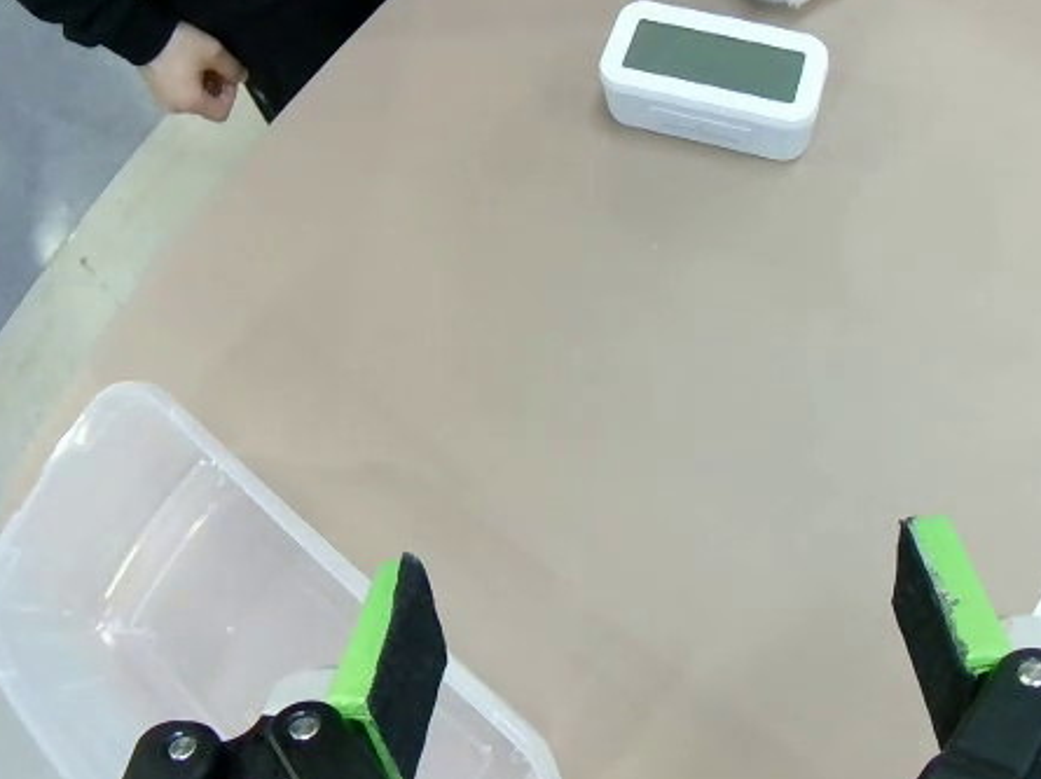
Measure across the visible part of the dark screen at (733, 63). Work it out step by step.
Actual size ≈ 10.9 cm
Edges: (630, 41), (801, 79)
Apparent size = √((801 − 630)² + (79 − 41)²) = 175 px
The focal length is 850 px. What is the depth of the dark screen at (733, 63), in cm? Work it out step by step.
Distance from the camera = focal length × actual size / apparent size = 850 × 10.9 / 175 = 52.9 cm
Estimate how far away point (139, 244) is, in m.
1.60
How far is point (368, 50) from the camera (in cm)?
58.4
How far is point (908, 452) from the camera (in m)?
0.46
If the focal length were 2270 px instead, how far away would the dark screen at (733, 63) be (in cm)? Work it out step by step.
Distance from the camera = focal length × actual size / apparent size = 2270 × 10.9 / 175 = 141.4 cm
